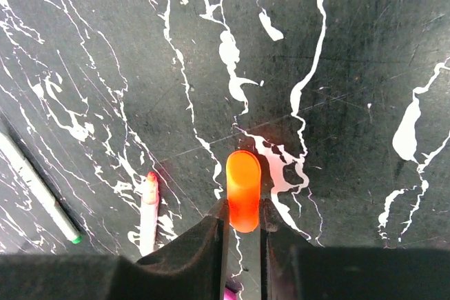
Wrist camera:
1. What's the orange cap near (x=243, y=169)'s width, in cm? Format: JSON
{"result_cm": 1.5}
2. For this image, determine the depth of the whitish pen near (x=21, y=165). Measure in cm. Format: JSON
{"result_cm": 22.4}
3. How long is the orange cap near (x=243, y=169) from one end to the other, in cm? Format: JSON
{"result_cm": 3.9}
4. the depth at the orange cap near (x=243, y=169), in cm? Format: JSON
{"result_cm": 13.6}
